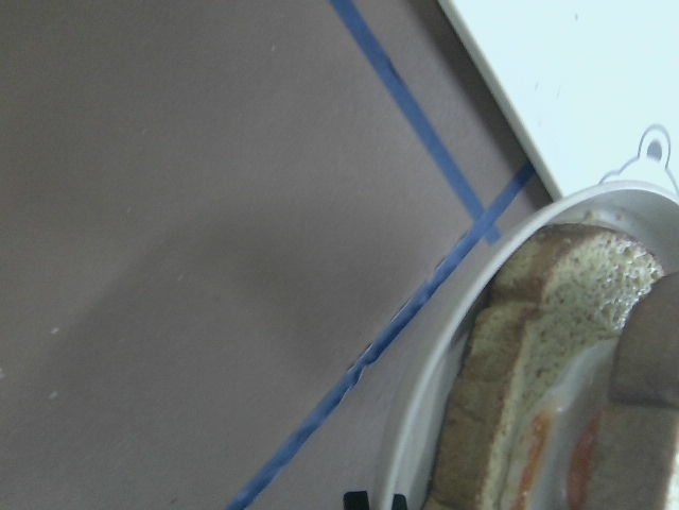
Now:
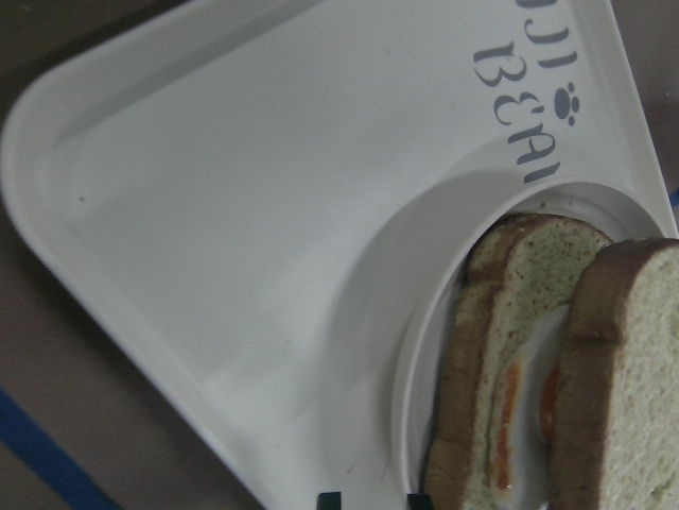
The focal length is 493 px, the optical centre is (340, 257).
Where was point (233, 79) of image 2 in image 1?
out of view
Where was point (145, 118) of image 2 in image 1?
out of view
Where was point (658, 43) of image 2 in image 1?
out of view
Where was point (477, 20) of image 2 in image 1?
out of view
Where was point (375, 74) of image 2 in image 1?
out of view
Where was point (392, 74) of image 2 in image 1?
out of view
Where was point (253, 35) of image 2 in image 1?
out of view
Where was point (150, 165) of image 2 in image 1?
out of view
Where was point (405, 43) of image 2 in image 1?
out of view
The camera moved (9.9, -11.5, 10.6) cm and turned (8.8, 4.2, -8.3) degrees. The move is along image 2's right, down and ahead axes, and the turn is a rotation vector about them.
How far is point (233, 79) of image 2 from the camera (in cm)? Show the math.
Match in image 1: out of view, so can't triangulate
Estimated depth ≈ 16.3 cm
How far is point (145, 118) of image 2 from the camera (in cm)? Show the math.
Match in image 1: out of view, so can't triangulate
Estimated depth ≈ 15.0 cm
